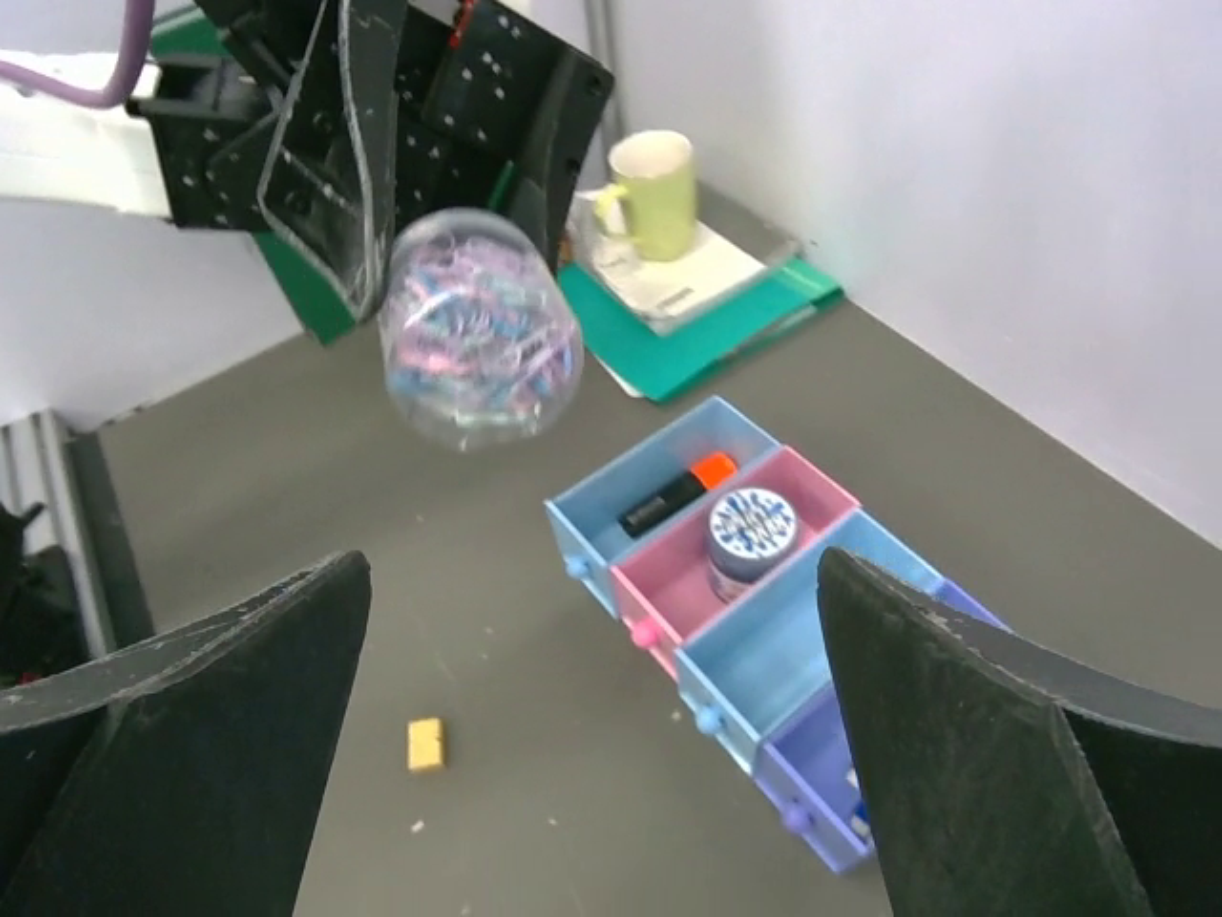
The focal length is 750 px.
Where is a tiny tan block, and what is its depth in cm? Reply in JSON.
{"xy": [426, 740], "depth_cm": 51.3}
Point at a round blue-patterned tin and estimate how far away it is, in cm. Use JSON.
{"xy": [753, 520], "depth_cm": 52.1}
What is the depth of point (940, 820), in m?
0.095
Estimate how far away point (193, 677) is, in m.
0.085
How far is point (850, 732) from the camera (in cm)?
13.0
